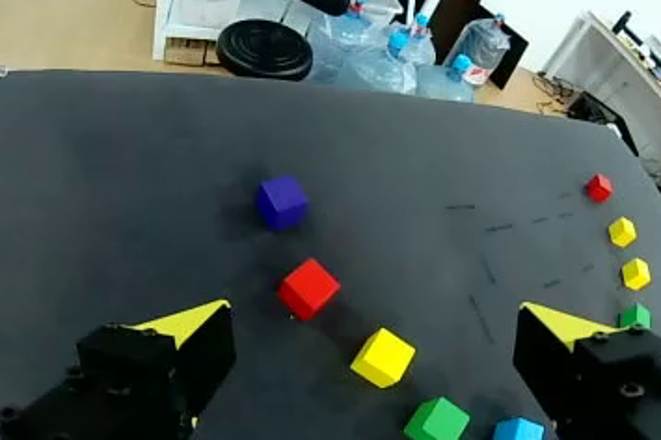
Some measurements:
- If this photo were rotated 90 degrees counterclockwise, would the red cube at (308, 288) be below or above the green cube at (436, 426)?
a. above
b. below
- b
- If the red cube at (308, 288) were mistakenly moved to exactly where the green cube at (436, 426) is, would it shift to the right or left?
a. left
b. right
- b
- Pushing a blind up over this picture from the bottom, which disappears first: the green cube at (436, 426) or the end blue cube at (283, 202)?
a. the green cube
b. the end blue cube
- a
